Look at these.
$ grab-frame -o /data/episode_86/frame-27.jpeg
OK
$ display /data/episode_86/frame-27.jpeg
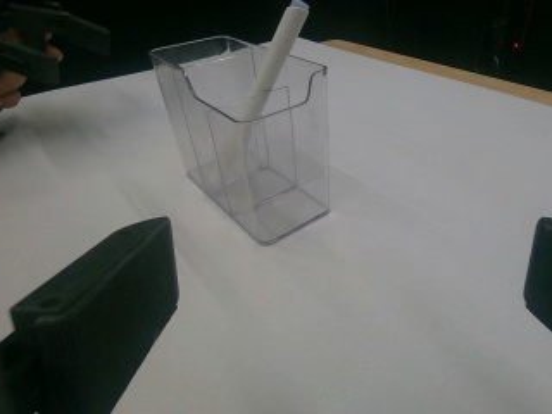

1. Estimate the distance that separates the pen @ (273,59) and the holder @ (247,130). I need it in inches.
~2.8 inches
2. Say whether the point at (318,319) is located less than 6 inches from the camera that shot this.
no
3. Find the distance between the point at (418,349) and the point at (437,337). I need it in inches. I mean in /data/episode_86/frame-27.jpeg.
Around 0.5 inches.
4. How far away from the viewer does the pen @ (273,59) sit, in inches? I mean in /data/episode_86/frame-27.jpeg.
Around 9.4 inches.
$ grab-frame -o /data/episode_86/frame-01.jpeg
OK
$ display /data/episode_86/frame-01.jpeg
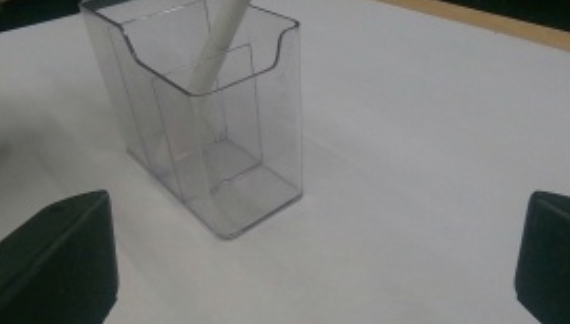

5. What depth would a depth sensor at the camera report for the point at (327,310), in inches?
I'd say 8.1 inches.
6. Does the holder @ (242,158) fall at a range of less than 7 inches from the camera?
no
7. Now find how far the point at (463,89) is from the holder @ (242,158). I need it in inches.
It comes to 8.9 inches.
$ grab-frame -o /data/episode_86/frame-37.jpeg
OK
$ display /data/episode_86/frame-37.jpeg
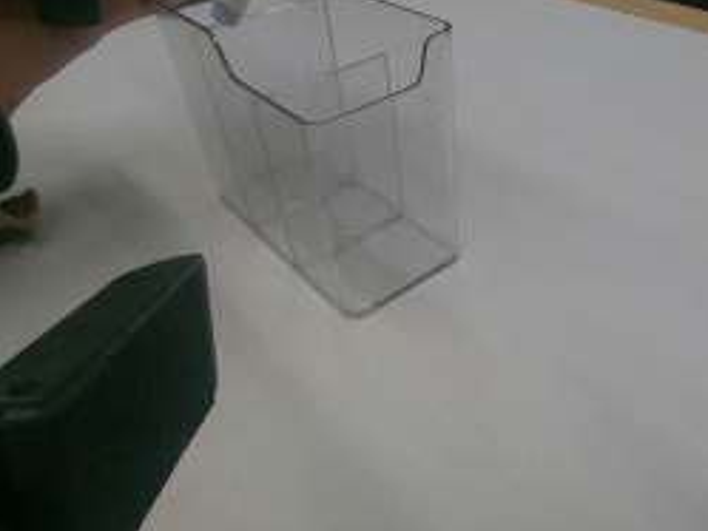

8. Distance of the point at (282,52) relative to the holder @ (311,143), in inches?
Roughly 3.7 inches.
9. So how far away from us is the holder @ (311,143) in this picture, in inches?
Estimated at 7.6 inches.
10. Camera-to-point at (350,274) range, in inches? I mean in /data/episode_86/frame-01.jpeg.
About 8.7 inches.
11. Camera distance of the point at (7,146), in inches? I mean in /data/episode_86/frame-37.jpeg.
12.1 inches from the camera.
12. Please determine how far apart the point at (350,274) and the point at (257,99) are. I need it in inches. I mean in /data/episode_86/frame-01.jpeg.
Roughly 3.7 inches in a straight line.
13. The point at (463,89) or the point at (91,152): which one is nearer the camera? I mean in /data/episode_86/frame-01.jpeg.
The nearer one is the point at (91,152).
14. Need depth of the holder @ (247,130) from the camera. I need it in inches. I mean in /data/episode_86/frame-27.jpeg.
Roughly 7.7 inches from the viewpoint.
